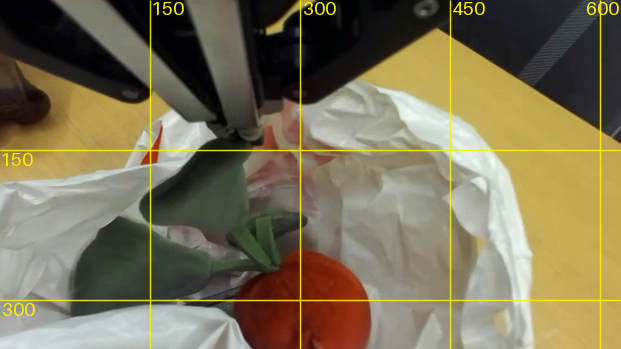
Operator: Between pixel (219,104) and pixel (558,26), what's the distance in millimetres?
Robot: around 653 millimeters
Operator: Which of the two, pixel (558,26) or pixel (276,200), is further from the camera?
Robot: pixel (558,26)
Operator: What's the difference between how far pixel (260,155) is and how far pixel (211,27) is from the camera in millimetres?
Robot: around 247 millimeters
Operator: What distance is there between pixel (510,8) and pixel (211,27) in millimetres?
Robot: around 699 millimeters
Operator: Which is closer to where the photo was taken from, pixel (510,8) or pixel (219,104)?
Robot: pixel (219,104)
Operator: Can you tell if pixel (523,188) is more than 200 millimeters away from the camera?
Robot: yep
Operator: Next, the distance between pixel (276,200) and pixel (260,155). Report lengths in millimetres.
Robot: around 41 millimeters
